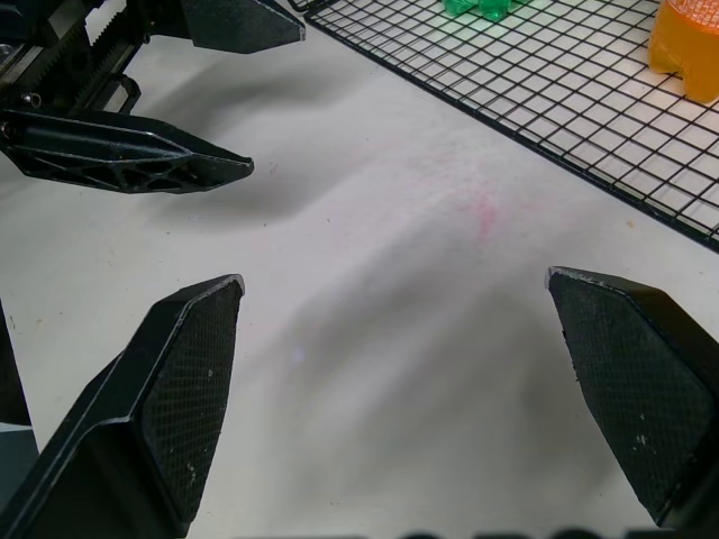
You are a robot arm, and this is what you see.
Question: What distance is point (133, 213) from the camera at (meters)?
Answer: Roughly 0.227 m from the viewpoint.

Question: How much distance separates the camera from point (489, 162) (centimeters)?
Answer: About 19.6 cm from the camera.

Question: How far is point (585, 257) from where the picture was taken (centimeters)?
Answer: The depth is 15.8 cm.

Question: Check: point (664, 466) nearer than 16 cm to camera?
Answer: Yes

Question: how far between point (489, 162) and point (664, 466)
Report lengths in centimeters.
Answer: approx 15.3 cm

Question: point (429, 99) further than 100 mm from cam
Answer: Yes

